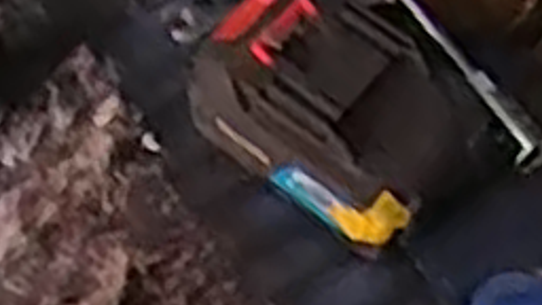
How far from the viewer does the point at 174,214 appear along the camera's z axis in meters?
0.602

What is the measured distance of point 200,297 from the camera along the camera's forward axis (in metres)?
0.582

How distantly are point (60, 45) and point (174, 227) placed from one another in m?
0.105

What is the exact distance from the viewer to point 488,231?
602 millimetres

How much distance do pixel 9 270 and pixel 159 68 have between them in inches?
4.62

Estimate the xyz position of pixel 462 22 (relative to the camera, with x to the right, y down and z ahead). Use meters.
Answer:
(0.090, -0.061, 0.638)

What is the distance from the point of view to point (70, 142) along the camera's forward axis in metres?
0.617

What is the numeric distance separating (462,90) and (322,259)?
0.095 meters

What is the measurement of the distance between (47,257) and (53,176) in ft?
0.124

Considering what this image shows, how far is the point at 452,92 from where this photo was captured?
0.571 m

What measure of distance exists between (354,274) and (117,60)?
6.02 inches

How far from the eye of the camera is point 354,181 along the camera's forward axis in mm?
553

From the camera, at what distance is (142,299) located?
0.577 meters

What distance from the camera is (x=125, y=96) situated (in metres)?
0.628

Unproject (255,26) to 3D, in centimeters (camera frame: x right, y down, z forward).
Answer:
(-0.7, -5.2, 56.5)

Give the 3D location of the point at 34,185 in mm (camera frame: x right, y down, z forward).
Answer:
(-104, 14, 604)

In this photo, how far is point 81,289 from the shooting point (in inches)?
22.81

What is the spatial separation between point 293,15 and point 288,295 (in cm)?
12.0
